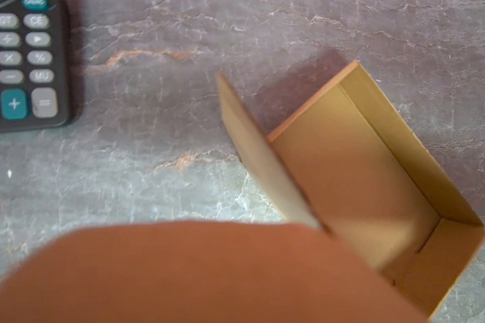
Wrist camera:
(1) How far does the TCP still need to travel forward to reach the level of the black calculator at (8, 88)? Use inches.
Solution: 4.5 in.
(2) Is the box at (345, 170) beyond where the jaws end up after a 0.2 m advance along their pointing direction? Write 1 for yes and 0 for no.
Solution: 0
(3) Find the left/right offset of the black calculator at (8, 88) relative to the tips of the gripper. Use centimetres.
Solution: Left 19.2 cm.
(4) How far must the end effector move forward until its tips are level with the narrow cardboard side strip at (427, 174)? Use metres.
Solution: 0.121 m.
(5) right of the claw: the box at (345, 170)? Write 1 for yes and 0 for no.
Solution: 1
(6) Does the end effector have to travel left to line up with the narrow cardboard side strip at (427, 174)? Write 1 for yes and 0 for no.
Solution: 0
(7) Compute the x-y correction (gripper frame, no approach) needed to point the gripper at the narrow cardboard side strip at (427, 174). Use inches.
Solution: Right 7.5 in; down 1.6 in.
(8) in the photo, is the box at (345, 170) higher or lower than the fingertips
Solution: Higher.
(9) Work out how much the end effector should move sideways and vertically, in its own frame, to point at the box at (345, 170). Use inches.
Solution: Right 4.3 in; down 1.7 in.
